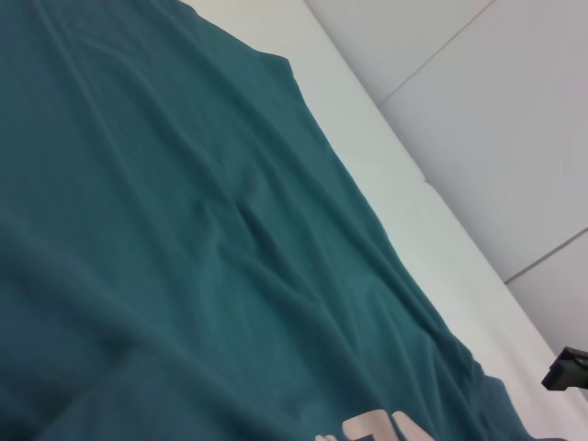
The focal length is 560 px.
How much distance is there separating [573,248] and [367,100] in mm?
408

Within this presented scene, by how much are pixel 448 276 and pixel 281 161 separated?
11.27 inches

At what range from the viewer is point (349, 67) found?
3.455 feet

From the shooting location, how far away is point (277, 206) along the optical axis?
0.452m

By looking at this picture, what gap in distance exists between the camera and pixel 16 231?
23.9cm

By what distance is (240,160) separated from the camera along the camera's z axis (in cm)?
45.4

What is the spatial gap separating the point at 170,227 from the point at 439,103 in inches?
29.16

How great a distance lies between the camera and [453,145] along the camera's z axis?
94.3 cm

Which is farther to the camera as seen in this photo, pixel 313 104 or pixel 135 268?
pixel 313 104

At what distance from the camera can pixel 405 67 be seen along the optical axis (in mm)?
1002

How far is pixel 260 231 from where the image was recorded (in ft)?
1.270

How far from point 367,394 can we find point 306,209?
18.9 cm

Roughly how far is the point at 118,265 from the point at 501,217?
2.440 ft

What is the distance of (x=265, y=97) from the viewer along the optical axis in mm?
586

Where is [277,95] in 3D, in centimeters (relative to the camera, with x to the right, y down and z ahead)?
(-1.1, -14.4, 62.4)

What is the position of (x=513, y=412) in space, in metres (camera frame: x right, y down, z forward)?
(0.210, 0.176, 0.528)

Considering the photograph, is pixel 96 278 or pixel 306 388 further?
pixel 306 388

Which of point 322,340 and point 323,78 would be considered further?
point 323,78

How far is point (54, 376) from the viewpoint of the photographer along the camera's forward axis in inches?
8.37

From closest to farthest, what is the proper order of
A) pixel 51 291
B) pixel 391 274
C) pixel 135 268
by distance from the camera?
pixel 51 291 < pixel 135 268 < pixel 391 274

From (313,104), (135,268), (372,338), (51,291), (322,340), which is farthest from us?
(313,104)

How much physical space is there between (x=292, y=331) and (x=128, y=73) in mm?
222

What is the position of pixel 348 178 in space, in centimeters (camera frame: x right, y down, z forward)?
(6.6, -5.0, 60.6)
